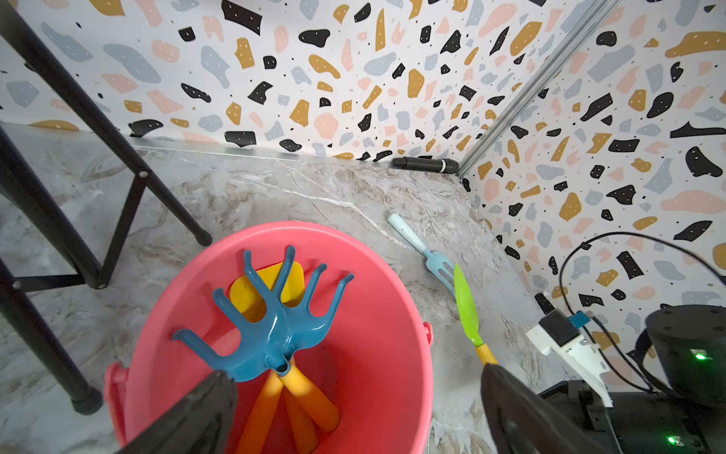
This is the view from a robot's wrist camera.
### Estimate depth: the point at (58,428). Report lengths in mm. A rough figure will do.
about 232 mm

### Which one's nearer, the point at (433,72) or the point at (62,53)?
the point at (62,53)

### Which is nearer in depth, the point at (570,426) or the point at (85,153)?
the point at (570,426)

